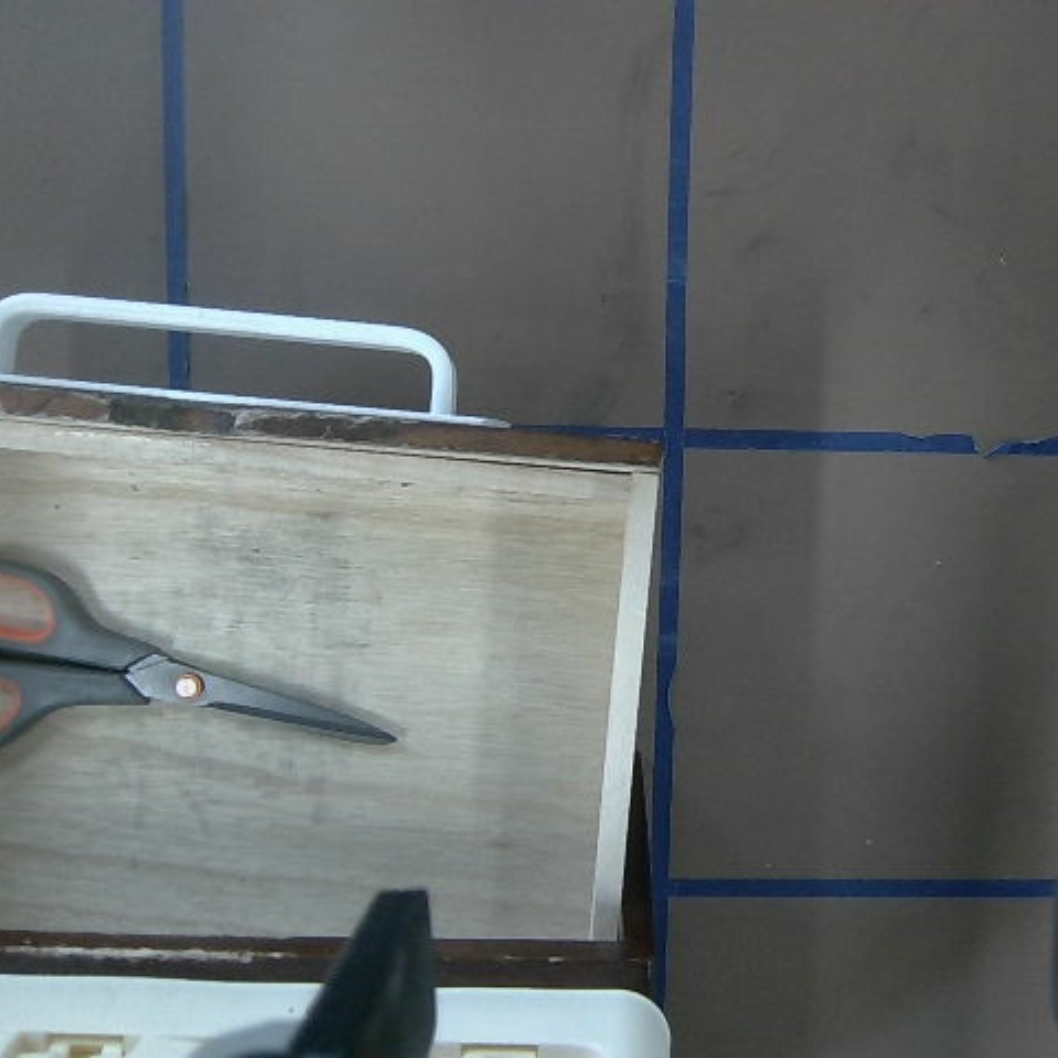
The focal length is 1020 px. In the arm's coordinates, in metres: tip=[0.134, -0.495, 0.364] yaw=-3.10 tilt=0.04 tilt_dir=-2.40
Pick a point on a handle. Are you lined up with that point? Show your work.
Handle: pixel (9, 607)
Spot straight below the gripper: (665, 592)
Error right in the image ≈ -0.251 m
Error up in the image ≈ 0.017 m
Image right, in the arm's axes = (cos(yaw), sin(yaw)) = (cos(-3.10), sin(-3.10)) = (-0.999, -0.042)
Image up, in the arm's axes = (-sin(yaw), cos(yaw)) = (0.042, -0.999)
Move = error right × image right + error up × image up = -0.251 × (-0.999, -0.042) + 0.017 × (0.042, -0.999) = (0.251, -0.006) m
Goal = tip + move = (0.134, -0.495) + (0.251, -0.006) = (0.385, -0.501) m
Distance to move = √(0.251² + (-0.006)²) = 0.251 m
Lined up (within 0.02 m)? 0.251 ≥ 0.02, so no
